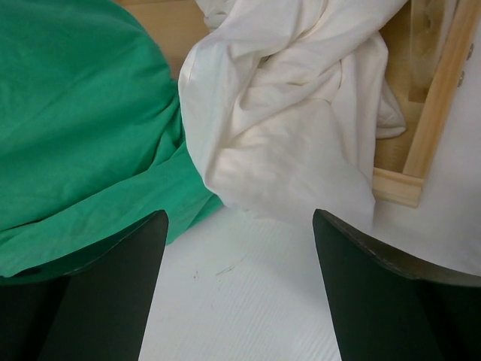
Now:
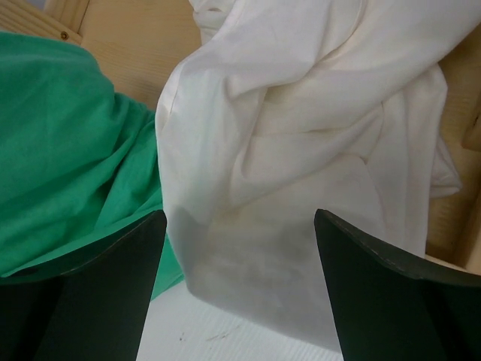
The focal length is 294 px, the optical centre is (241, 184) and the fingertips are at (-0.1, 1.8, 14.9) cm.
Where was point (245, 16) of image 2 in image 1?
[242, 10]
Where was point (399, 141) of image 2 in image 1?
[352, 87]
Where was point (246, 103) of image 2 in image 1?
[243, 64]
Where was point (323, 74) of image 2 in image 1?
[298, 45]
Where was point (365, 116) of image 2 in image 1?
[328, 70]
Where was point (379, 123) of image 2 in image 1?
[339, 76]
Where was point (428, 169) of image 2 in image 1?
[374, 109]
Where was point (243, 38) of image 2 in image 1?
[241, 25]
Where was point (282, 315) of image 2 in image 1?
[269, 206]
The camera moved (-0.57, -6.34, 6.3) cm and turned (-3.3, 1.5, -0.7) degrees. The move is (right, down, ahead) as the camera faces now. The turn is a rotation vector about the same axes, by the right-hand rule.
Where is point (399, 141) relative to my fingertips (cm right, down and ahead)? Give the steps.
In image 1: (352, 87)
Lens distortion: small
Without the rotation = (352, 87) rotated by (3.3, -1.5, 0.7) degrees = (347, 70)
Disparity in y = 70 - 141 = -71 px
Pixels from centre = 70 - 184 = -114 px
Depth = (focal length * move down - pixels from centre * move ahead) / disparity = (294 * (-6.34) - (-114) * 6.3) / (-71) = (-1863.96 - (-718.2)) / (-71) = -1145.76 / (-71) = 16.1 cm
Right of the camera = (x - centre x) * depth / focal length = (399 - 241) * 16.1 / 294 = 8.7 cm
Down from the camera = (y - centre y) * depth / focal length = (141 - 184) * 16.1 / 294 = -2.4 cm
Offset = (right, down, depth) - fingertips = (8.7, -2.4, 16.1) - (-0.1, 1.8, 14.9) = (8.8, -4.2, 1.2) cm
Between the fingers? no
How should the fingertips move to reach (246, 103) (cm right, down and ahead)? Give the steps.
In image 1: (243, 64)
Lens distortion: small
Without the rotation = (243, 64) rotated by (3.3, -1.5, 0.7) degrees = (237, 44)
Disparity in y = 44 - 103 = -59 px
Pixels from centre = 44 - 184 = -140 px
Depth = (focal length * move down - pixels from centre * move ahead) / disparity = (294 * (-6.34) - (-140) * 6.3) / (-59) = (-1863.96 - (-882)) / (-59) = -981.96 / (-59) = 16.6 cm
Right of the camera = (x - centre x) * depth / focal length = (246 - 241) * 16.6 / 294 = 0.3 cm
Down from the camera = (y - centre y) * depth / focal length = (103 - 184) * 16.6 / 294 = -4.6 cm
Offset = (right, down, depth) - fingertips = (0.3, -4.6, 16.6) - (-0.1, 1.8, 14.9) = (0.4, -6.4, 1.7) cm
Between the fingers? no
